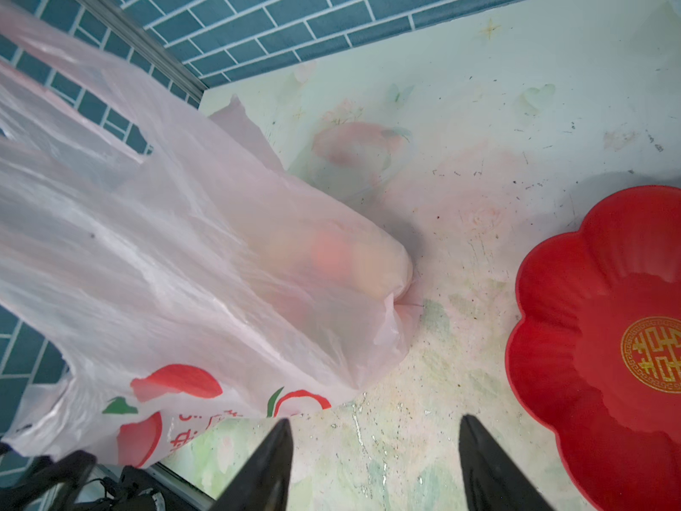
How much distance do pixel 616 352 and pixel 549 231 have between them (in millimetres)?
125

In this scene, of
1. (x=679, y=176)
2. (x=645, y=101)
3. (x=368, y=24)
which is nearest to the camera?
(x=679, y=176)

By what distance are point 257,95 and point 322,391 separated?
0.609 meters

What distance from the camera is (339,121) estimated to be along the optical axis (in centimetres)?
50.1

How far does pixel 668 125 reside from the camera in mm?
265

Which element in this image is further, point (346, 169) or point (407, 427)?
point (346, 169)

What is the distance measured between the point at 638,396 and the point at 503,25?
17.92 inches

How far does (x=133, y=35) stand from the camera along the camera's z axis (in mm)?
661

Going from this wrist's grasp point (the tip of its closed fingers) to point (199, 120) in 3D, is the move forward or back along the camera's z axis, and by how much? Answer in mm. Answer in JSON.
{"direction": "forward", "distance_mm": 83}

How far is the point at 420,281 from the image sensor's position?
13.83 inches

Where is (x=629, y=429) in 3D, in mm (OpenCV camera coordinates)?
(251, 141, 217)

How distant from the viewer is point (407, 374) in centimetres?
32.8

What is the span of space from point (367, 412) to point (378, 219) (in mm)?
235

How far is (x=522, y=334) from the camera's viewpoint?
0.242 m

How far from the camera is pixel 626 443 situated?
210 millimetres

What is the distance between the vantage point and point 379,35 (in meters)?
0.535

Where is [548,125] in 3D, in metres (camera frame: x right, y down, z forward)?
(0.251, -0.146, 0.325)

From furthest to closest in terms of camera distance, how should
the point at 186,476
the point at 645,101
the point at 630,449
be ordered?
the point at 186,476
the point at 645,101
the point at 630,449

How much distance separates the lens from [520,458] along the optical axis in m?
0.252

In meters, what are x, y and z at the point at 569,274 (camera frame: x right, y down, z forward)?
(0.220, 0.017, 0.254)

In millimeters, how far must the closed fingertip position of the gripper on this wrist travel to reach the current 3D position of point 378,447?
279

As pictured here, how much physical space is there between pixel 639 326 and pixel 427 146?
30.3 centimetres

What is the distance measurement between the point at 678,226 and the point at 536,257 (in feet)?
0.373

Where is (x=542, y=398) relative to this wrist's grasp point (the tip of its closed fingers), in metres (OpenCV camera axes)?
(0.167, 0.063, 0.137)

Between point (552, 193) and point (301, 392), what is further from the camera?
point (552, 193)

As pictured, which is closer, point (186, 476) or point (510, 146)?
point (510, 146)

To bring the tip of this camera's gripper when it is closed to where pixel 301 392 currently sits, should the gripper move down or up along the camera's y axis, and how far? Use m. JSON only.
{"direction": "down", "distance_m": 0.047}
